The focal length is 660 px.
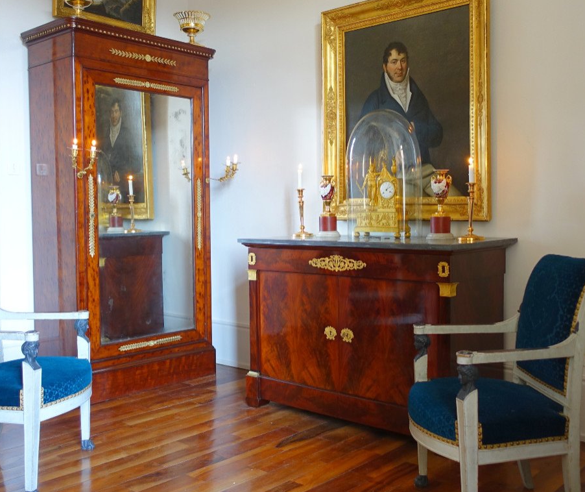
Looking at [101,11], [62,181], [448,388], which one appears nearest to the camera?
[448,388]

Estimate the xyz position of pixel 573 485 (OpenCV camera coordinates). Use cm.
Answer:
(96, 82, 229)

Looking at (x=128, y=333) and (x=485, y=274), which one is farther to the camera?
(x=128, y=333)

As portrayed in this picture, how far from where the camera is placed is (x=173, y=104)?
434cm

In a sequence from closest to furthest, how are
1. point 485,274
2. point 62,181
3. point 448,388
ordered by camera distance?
point 448,388
point 485,274
point 62,181

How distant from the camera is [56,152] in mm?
3893

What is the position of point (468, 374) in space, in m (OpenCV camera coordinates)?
(0.57, 0.42, 2.17)

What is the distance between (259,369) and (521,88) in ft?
6.89

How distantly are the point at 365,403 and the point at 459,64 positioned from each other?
1885 mm

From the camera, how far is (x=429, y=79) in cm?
373

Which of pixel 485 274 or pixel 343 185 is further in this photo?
pixel 343 185

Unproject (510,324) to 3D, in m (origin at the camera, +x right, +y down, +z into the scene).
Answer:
(0.89, 0.32, 2.72)

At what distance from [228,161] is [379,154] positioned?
4.75 feet

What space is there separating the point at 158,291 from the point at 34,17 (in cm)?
195

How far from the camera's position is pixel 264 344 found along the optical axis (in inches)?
150

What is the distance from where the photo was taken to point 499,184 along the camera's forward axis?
352cm

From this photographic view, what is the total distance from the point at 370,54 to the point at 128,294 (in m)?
2.11

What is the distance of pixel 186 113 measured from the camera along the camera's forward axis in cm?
442

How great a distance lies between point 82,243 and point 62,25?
4.17 ft

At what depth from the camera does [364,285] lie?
3.33m

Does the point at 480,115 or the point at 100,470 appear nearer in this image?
the point at 100,470

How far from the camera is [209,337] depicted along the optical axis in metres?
4.60

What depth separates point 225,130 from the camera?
16.4 feet
